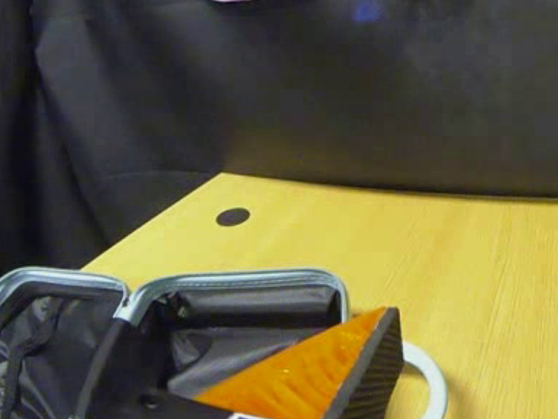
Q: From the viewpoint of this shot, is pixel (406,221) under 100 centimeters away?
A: yes
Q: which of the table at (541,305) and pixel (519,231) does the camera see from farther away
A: pixel (519,231)
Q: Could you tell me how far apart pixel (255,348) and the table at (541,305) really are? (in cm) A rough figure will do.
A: roughly 30 centimeters
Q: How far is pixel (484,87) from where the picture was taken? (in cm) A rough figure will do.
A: roughly 53 centimeters
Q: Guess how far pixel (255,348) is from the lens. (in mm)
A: roughly 464 millimeters
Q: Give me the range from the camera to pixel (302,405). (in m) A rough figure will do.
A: roughly 0.11 meters
